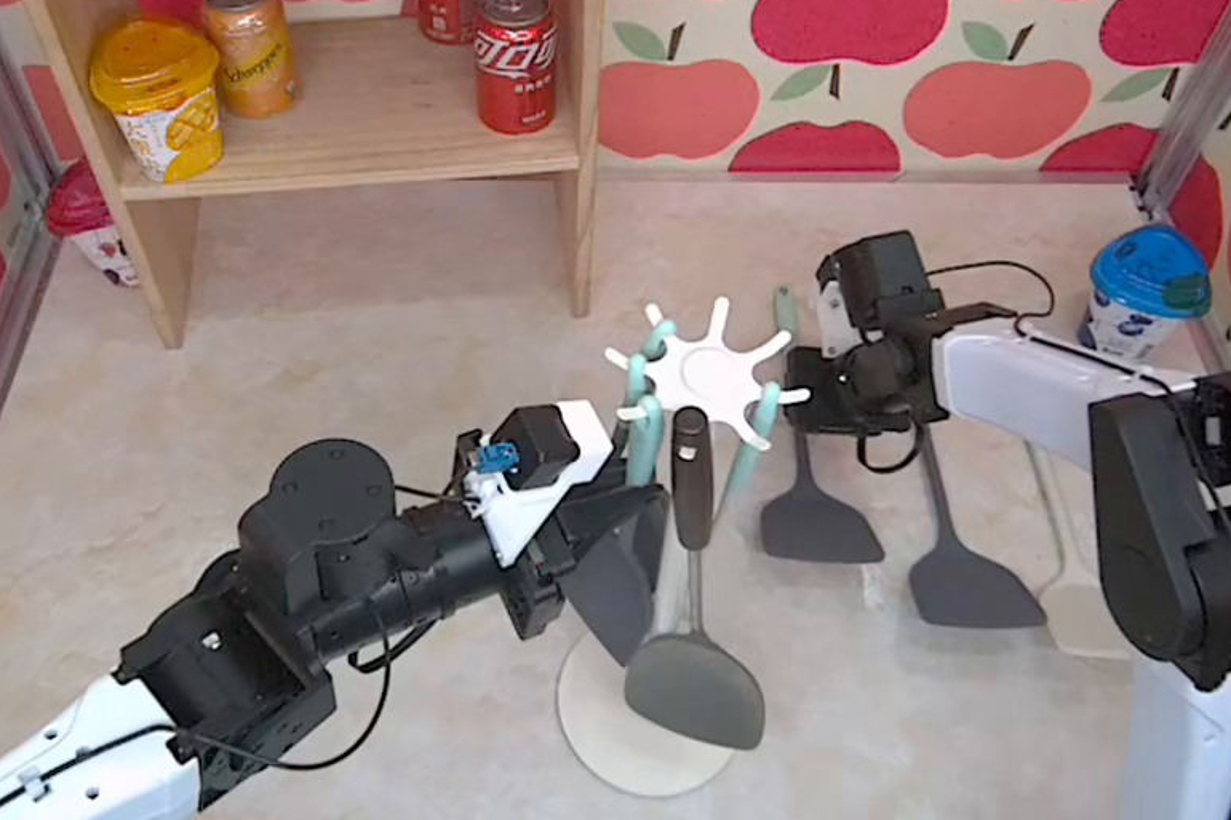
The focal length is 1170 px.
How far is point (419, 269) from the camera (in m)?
1.158
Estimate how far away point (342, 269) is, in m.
1.166
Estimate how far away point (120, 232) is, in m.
0.971
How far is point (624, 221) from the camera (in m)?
1.210
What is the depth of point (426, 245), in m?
1.180
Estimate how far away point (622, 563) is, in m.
0.759
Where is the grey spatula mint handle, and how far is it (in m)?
(953, 587), 0.925 m
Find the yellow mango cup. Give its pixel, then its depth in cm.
(170, 120), 88.4 cm
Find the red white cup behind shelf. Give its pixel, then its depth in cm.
(77, 210), 107.0 cm
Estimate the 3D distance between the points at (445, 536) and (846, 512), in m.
0.490
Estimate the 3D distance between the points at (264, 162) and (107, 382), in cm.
28.8
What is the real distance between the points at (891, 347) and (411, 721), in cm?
44.6
